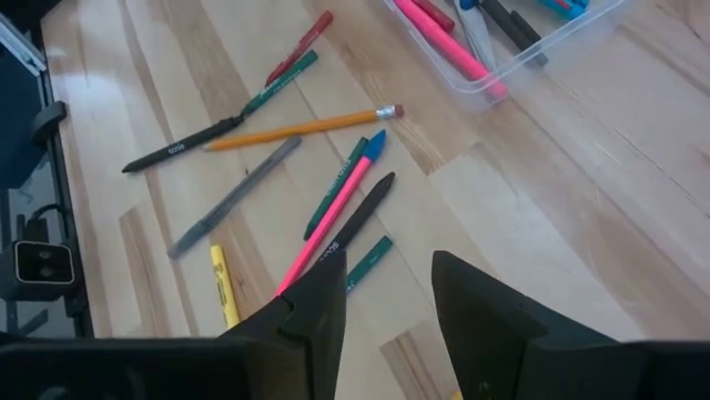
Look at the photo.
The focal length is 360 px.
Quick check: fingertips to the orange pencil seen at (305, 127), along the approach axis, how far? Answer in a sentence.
To be level with the orange pencil seen at (305, 127), the gripper must still advance 8.0 in.

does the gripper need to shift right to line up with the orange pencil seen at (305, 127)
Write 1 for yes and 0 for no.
0

